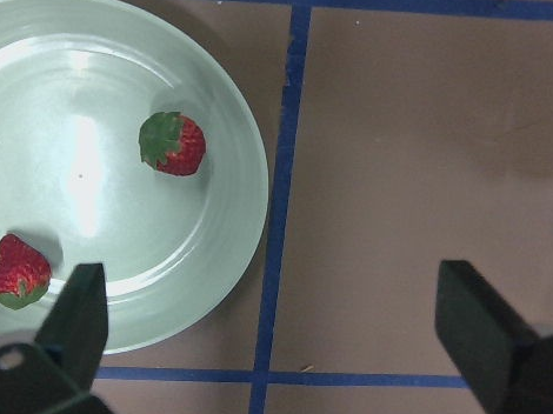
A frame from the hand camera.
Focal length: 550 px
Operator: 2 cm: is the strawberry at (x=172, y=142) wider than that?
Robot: yes
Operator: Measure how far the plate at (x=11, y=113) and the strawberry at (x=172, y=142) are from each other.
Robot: 8.8 cm
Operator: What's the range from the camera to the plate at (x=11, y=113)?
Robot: 28.1 cm
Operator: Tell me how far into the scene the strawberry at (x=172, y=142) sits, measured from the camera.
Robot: 26.1 cm
